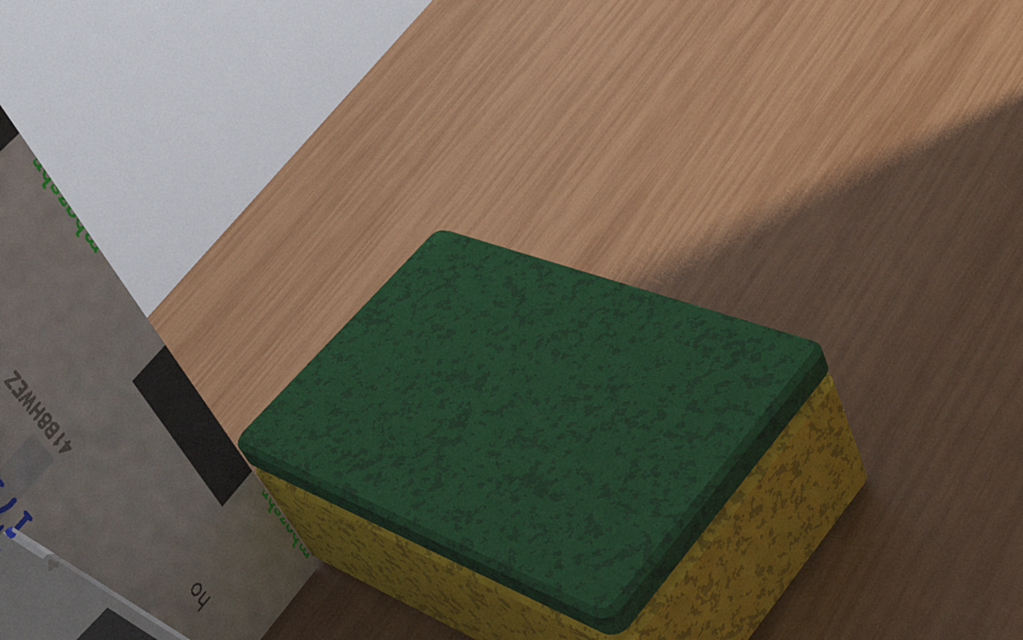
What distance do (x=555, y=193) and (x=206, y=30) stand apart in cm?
29.4

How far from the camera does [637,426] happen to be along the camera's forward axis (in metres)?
0.275

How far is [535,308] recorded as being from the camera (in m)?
0.304

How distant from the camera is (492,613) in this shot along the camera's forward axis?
0.282m

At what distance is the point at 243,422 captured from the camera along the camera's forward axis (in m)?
0.364

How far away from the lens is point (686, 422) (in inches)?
10.71

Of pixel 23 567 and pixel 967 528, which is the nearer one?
pixel 23 567

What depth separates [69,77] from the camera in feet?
1.962

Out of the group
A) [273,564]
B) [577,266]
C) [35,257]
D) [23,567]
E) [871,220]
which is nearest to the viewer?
[23,567]

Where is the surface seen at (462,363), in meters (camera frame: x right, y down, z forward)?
(-0.008, 0.007, 0.301)

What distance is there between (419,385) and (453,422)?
0.013m

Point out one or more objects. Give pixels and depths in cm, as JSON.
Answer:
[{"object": "sponge", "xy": [559, 452], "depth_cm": 27.7}]

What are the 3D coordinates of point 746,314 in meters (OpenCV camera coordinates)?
(0.043, -0.001, 0.333)

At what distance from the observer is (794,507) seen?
0.913 ft

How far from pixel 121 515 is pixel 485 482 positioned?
0.059 m

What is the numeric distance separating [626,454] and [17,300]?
0.093 m

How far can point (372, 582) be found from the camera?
1.028 feet

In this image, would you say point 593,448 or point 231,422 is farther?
point 231,422
